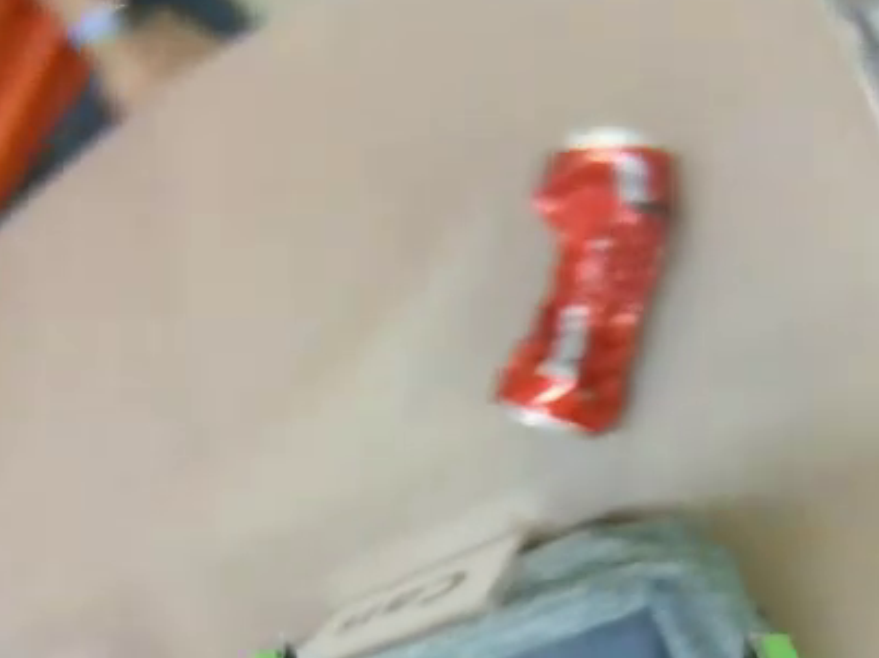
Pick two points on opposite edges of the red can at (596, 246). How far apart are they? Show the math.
Actual span: about 12.5 cm
Endpoints: (560, 427), (619, 133)
Apparent span = sqrt((619 - 560)^2 + (427 - 133)^2) = 300 px
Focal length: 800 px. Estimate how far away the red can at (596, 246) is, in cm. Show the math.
Distance from the camera = focal length * actual span / apparent span = 800 * 12.5 / 300 = 33.3 cm
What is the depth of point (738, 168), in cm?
33.5
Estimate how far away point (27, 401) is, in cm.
48.3
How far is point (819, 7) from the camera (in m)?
0.32
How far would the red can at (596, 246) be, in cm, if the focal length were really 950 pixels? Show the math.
Distance from the camera = focal length * actual span / apparent span = 950 * 12.5 / 300 = 39.6 cm
